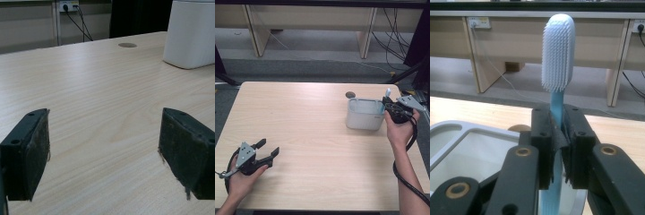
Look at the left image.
(1) I want to know how far the white holder at pixel (x=207, y=30) is from the camera.
Solution: 33.7 cm
(2) Find the depth of the surface at (x=114, y=161).
Solution: 17.0 cm
(3) depth from camera for the surface at (x=202, y=171)
Solution: 7.2 cm
(4) How far does the white holder at pixel (x=207, y=30) sit from the surface at (x=142, y=173)?
Solution: 28.7 cm
(5) Give me the range from the camera to the surface at (x=175, y=48).
Solution: 36.8 cm
(6) Find the depth of the surface at (x=211, y=167).
Solution: 7.1 cm
(7) I'd like the distance from the camera to the surface at (x=69, y=55).
Solution: 42.1 cm
(8) distance from camera to the surface at (x=142, y=173)?
Solution: 16.2 cm
